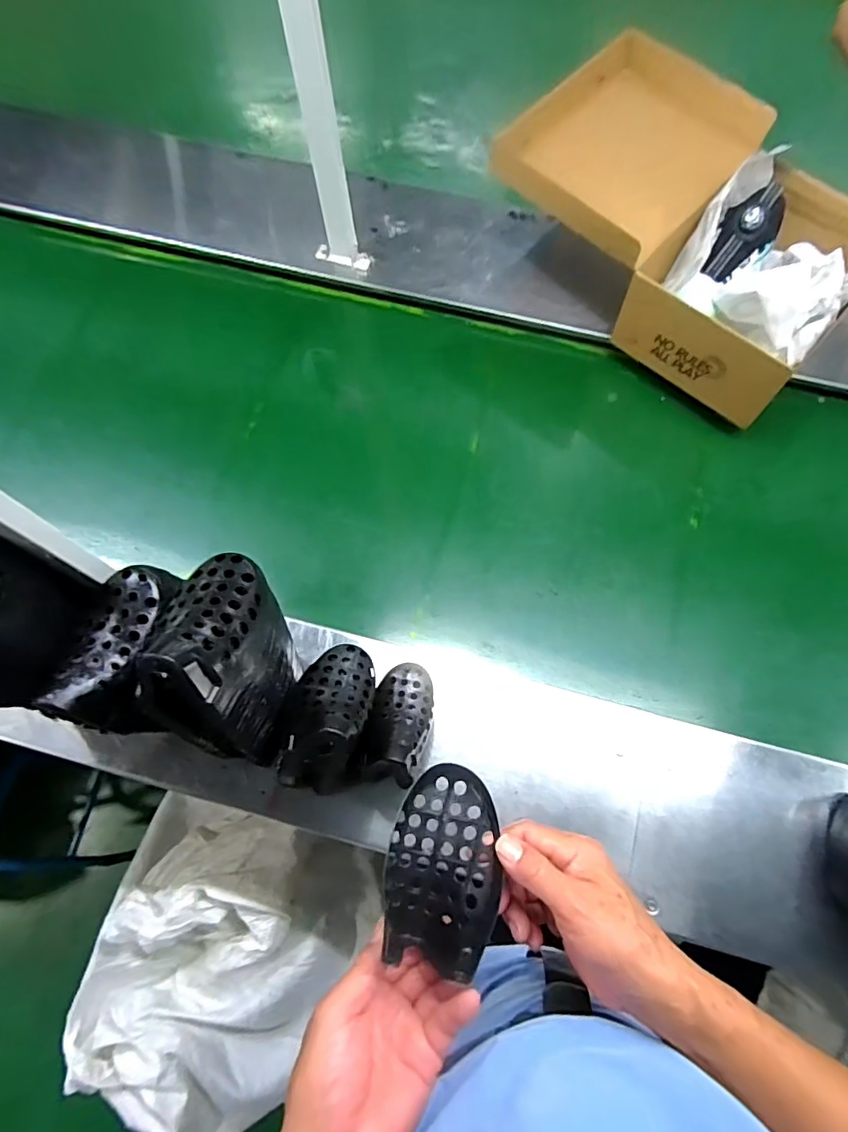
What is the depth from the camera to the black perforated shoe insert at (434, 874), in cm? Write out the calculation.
Edge pixels: (467, 769), (434, 971)
Physical size parallel to the image plane ≈ 14.9 cm
Apparent size = √((467 − 434)² + (971 − 769)²) = 205 px
Focal length ≈ 520 px
Distance from the camera = focal length × physical size / apparent size = 520 × 14.9 / 205 = 37.8 cm
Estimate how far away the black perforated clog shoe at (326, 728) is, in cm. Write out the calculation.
Edge pixels: (348, 644), (308, 789)
Physical size parallel to the image plane ≈ 14.3 cm
Apparent size = √((348 − 308)² + (789 − 644)²) = 150 px
Distance from the camera = focal length × physical size / apparent size = 520 × 14.3 / 150 = 49.6 cm
